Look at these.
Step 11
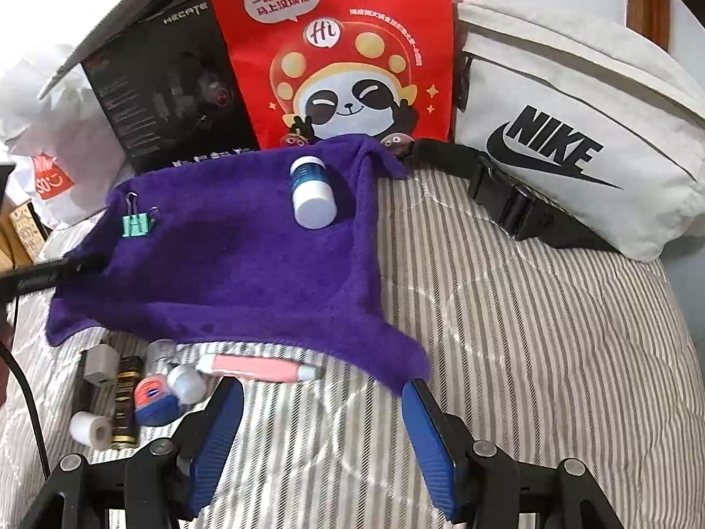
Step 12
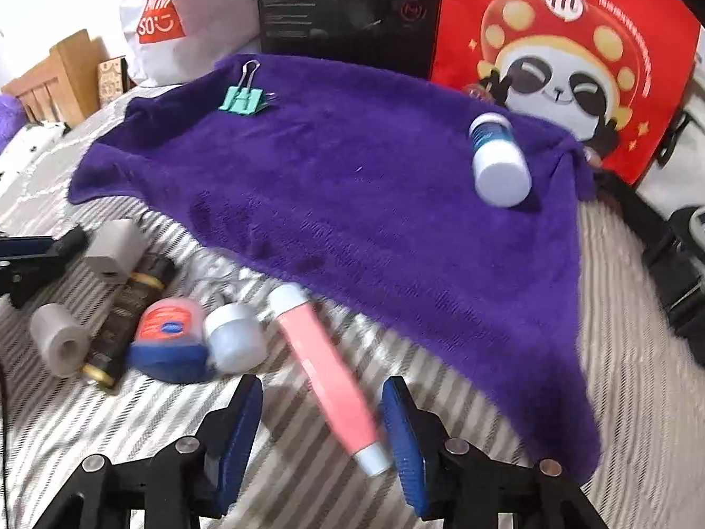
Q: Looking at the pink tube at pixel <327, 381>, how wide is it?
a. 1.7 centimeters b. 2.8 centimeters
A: a
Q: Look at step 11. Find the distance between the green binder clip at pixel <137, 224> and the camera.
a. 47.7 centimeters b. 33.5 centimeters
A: b
